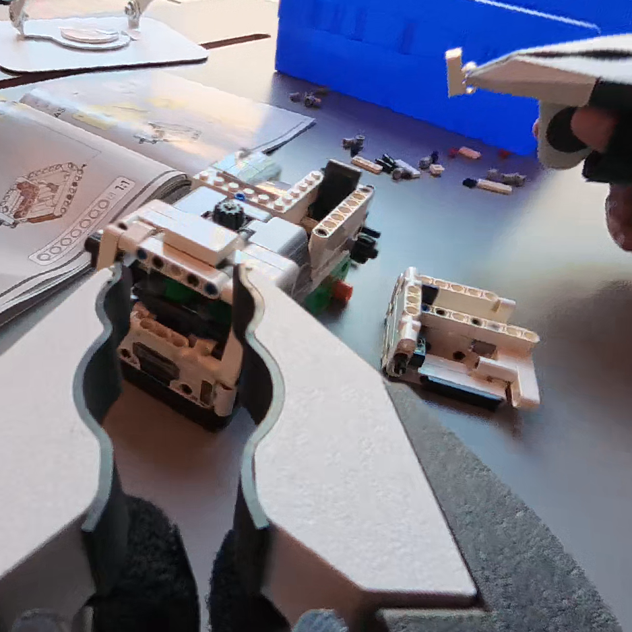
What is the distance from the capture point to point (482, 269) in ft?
1.20

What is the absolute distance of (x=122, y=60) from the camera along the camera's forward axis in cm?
52.5

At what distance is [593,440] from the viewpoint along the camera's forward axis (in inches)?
10.77

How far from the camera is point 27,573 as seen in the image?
0.06 m

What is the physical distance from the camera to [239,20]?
28.85 inches

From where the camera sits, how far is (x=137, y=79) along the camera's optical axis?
499 mm

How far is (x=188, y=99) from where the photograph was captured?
0.48 metres

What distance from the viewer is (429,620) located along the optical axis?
0.07 m

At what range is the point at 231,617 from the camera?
166mm

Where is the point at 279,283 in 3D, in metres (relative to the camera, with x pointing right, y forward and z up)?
(-0.017, 0.204, 0.012)

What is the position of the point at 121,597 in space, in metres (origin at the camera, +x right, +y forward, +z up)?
(-0.061, 0.156, -0.088)

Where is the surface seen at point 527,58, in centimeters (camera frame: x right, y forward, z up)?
(10.6, 33.5, 13.9)
